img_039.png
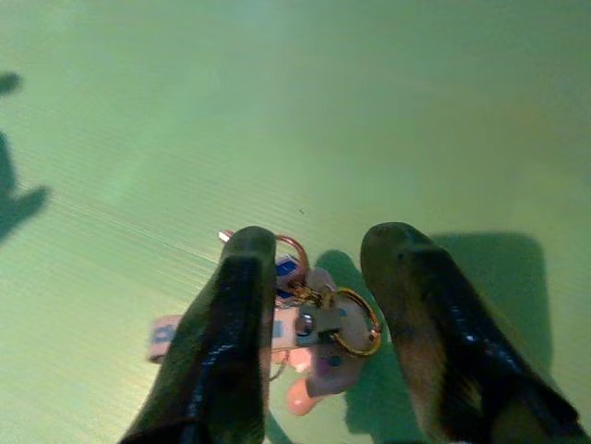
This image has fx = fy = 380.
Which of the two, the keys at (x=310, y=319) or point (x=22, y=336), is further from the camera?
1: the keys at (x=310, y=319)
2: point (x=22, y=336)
2
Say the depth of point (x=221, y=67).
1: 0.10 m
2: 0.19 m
2
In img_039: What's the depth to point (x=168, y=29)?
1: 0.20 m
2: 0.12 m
1
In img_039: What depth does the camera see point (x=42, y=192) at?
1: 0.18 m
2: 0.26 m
1
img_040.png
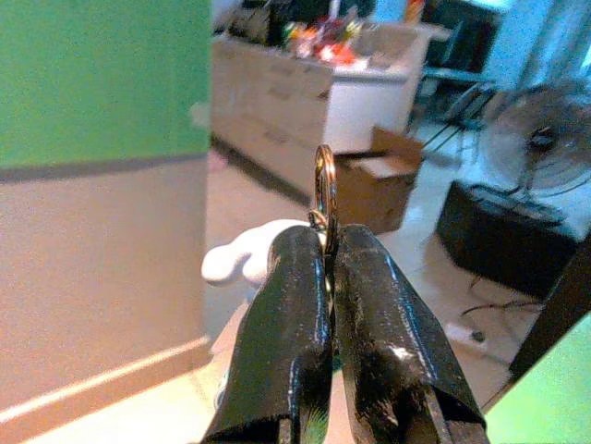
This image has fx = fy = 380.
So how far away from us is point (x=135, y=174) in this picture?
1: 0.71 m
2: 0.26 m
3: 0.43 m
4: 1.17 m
1
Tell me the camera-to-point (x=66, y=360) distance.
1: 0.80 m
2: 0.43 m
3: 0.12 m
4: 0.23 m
1
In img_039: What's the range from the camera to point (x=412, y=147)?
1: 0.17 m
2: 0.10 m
1
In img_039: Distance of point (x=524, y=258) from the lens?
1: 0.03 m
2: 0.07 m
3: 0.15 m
3
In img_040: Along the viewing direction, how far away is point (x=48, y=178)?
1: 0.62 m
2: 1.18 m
1
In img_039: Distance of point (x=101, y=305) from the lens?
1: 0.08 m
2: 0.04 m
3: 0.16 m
3
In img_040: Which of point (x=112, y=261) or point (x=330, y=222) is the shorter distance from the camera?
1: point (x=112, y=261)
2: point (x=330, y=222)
2
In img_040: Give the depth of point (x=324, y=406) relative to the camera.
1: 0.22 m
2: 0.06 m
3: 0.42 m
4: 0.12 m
2
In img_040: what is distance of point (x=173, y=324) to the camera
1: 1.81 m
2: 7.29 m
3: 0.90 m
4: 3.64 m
3
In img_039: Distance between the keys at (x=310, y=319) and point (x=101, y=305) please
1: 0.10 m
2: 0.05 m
1
